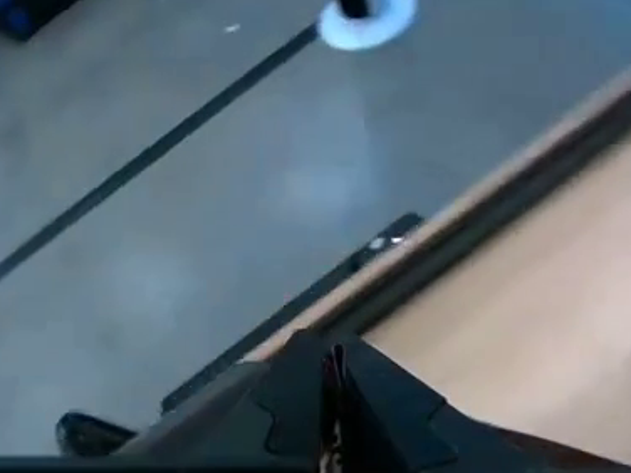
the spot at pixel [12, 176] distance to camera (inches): 75.4
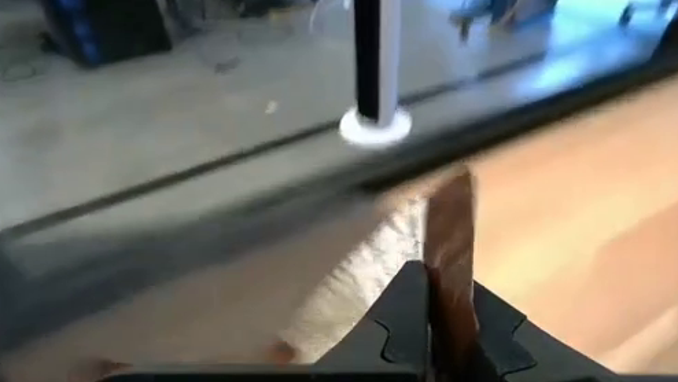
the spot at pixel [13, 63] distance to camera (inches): 99.7
